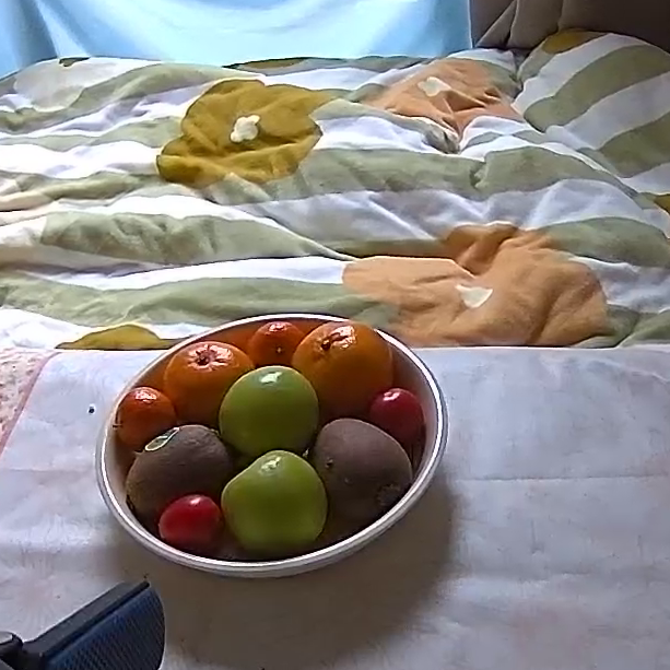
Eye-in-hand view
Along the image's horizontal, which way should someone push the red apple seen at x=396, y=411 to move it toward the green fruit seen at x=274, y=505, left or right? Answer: Left.
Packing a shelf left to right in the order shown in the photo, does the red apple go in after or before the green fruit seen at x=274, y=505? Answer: After.
